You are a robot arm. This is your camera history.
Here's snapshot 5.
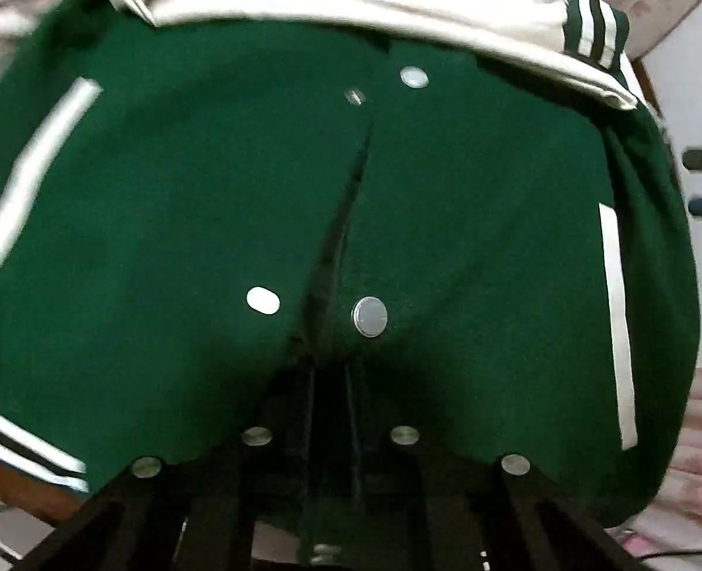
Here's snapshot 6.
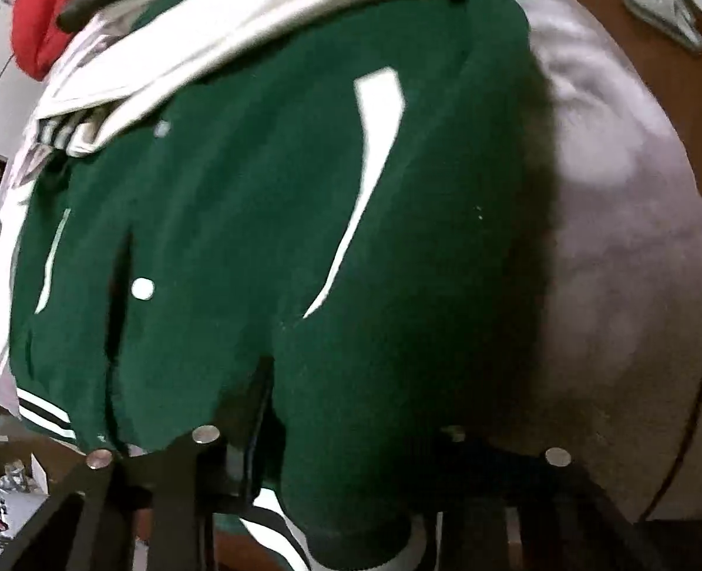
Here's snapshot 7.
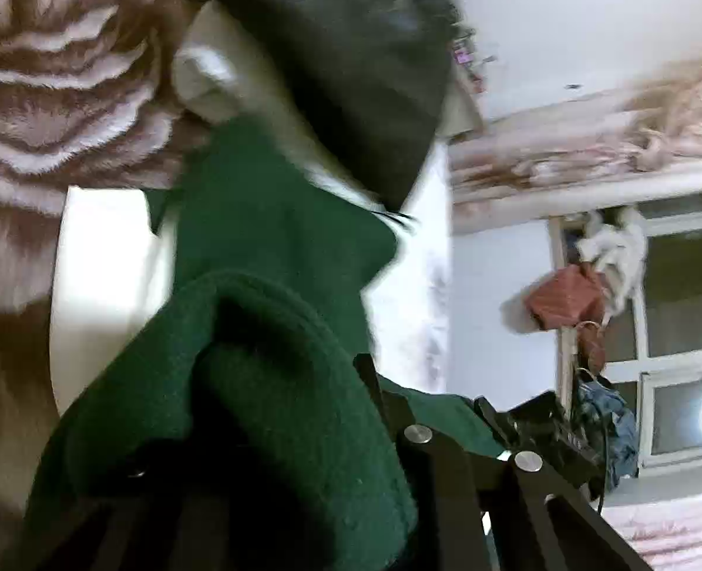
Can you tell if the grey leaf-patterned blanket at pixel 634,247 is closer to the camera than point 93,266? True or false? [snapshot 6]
true

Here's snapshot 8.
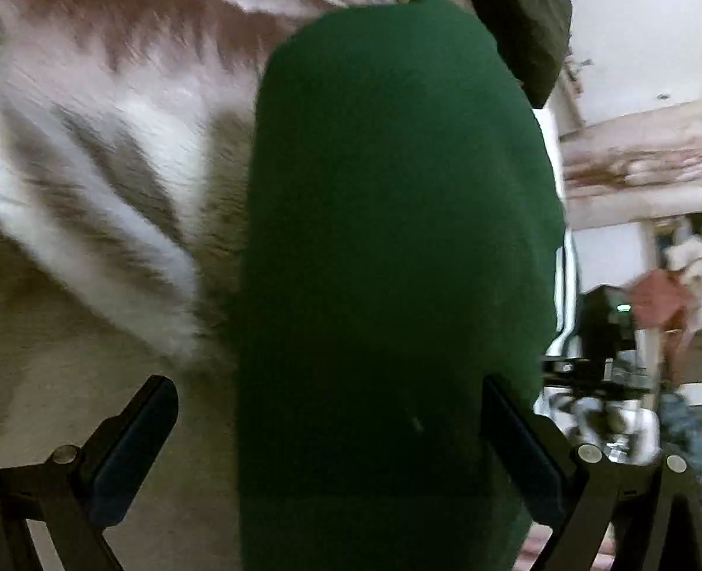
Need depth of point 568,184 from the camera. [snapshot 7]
116.7 centimetres

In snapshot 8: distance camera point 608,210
114.6 centimetres

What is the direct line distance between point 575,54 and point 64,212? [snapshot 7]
196.9 centimetres

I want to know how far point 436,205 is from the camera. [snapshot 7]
58.8 centimetres

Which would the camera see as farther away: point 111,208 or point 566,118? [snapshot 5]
point 566,118

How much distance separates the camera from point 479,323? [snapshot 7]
136.1 centimetres

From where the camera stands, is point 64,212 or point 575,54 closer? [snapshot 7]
point 64,212

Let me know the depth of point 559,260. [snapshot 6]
14.3 centimetres

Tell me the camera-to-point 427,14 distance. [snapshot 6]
16.7 centimetres

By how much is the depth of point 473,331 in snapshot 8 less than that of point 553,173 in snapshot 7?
104.4 centimetres

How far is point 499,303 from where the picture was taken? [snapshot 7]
133.8 centimetres

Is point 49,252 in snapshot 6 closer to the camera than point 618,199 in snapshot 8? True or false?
true

